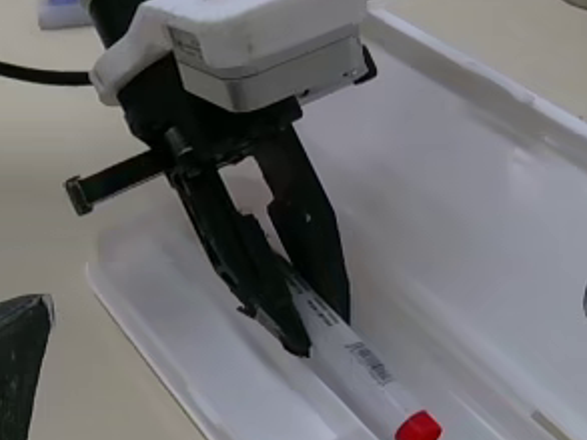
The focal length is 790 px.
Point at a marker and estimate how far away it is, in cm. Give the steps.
Location: (347, 365)
Edges: (330, 387), (372, 348)
Size in the image = √((372 - 330)² + (387 - 348)²) = 57 px
Actual size ≈ 2.1 cm
Distance from the camera = focal length · actual size / size in the image = 790 · 2.1 / 57 = 29.1 cm
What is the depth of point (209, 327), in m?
0.31
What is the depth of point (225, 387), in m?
0.29
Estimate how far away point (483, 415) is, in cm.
27.3
